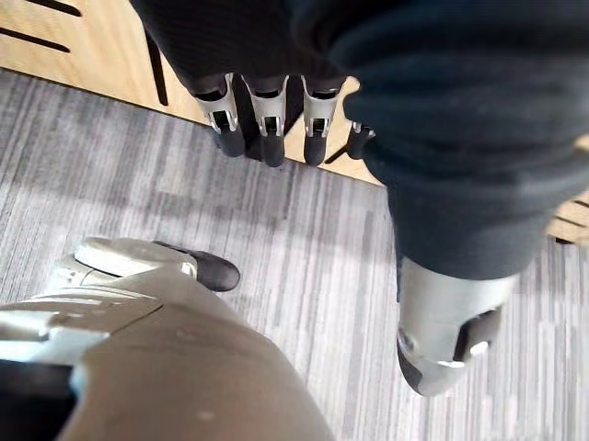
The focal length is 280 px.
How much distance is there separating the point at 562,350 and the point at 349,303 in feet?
2.36

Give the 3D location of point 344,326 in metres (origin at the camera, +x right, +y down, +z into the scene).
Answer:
(0.098, 0.224, 0.631)

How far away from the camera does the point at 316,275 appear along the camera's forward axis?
62.4cm

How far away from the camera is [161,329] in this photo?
0.14 metres

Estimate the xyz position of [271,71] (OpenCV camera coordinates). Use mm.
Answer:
(-9, -47, 83)

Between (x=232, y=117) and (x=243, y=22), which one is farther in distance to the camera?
(x=232, y=117)

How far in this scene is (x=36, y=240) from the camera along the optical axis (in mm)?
473

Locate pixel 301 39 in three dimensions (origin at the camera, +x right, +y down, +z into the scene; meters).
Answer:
(0.000, -0.043, 0.063)

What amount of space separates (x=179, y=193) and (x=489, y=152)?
0.57m

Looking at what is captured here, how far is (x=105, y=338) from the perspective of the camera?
0.12 m

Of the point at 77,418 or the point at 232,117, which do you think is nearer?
the point at 77,418

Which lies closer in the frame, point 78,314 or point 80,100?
point 78,314

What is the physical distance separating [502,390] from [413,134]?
976 millimetres

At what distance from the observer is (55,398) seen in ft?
0.30

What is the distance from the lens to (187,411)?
88mm

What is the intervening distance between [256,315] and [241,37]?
21.86 inches

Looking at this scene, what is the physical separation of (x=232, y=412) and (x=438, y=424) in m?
0.80

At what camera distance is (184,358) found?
0.378 ft

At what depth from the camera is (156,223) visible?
52.9cm

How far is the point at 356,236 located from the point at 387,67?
0.62 meters

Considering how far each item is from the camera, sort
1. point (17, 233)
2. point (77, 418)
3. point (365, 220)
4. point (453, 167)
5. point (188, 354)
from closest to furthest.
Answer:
point (453, 167) < point (77, 418) < point (188, 354) < point (17, 233) < point (365, 220)

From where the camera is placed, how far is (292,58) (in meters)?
0.08

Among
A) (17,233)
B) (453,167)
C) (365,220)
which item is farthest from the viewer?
(365,220)
